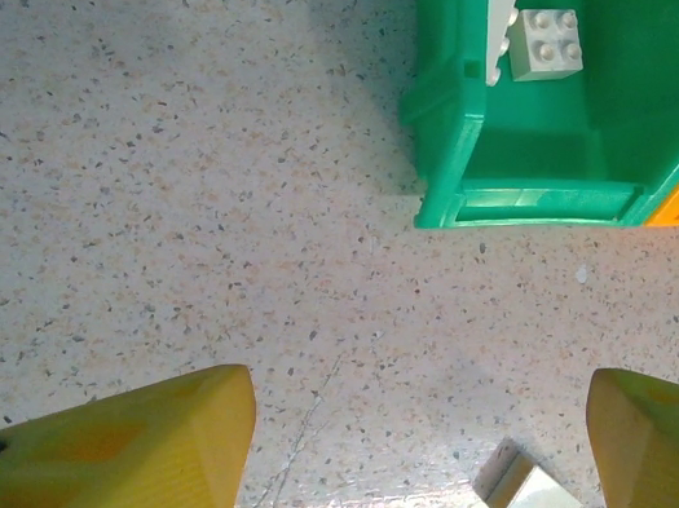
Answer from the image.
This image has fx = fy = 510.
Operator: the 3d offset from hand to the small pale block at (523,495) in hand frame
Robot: Roughly 52 millimeters to the right, 165 millimeters down and 89 millimeters forward.
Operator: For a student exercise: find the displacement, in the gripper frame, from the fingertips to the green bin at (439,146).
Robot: About 7 millimeters to the right, 1 millimeter up and 131 millimeters forward.
